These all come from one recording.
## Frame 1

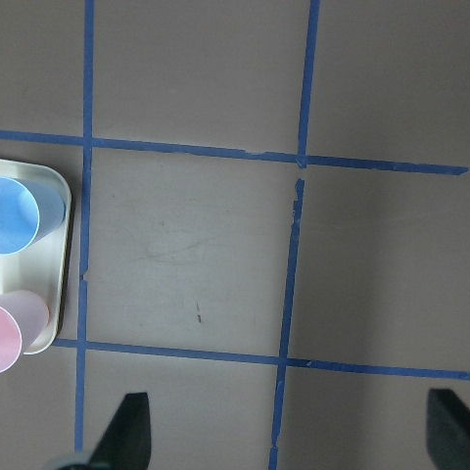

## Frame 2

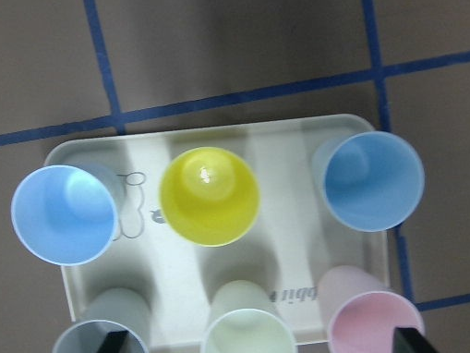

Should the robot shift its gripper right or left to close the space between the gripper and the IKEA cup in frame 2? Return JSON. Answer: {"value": "right"}
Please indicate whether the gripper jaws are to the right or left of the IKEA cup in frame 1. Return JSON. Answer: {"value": "right"}
